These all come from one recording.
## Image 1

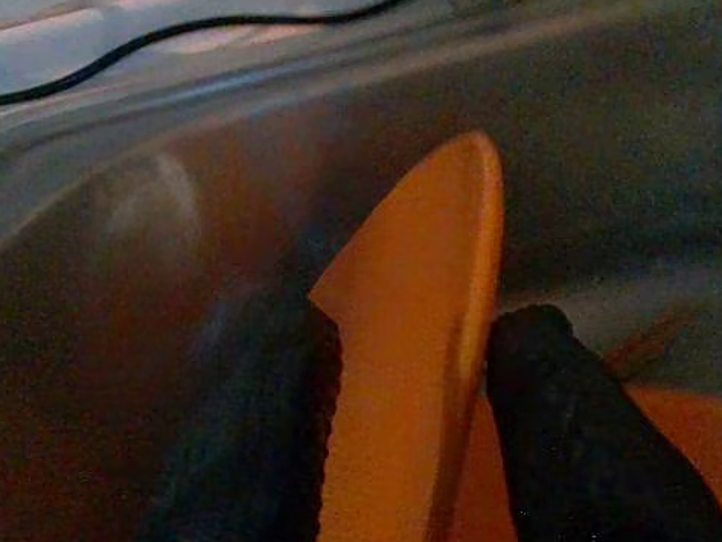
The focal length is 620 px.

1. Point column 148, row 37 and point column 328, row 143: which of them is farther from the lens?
point column 148, row 37
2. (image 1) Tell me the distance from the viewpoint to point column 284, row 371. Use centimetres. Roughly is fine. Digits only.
7
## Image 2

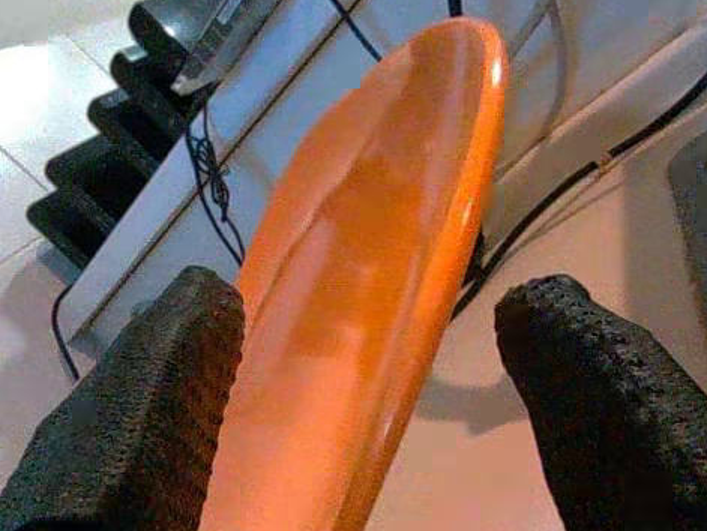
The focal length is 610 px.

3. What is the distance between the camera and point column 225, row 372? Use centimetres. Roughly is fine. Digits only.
9
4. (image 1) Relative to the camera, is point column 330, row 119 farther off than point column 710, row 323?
no
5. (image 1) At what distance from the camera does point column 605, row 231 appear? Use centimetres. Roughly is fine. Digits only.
33
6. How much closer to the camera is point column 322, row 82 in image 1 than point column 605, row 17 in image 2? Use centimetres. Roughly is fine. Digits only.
9
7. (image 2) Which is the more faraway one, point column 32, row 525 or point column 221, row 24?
point column 221, row 24
